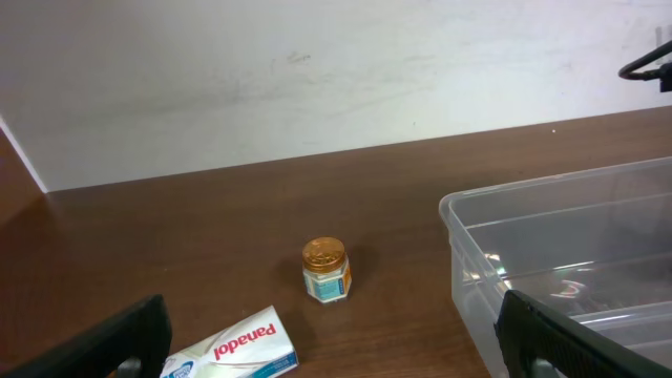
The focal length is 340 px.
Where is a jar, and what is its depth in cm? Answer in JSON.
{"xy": [328, 278], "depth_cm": 30.7}
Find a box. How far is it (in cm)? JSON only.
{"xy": [248, 351], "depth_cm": 25.9}
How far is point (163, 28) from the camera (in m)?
0.538
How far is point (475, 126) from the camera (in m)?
0.632
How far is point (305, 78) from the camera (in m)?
0.582
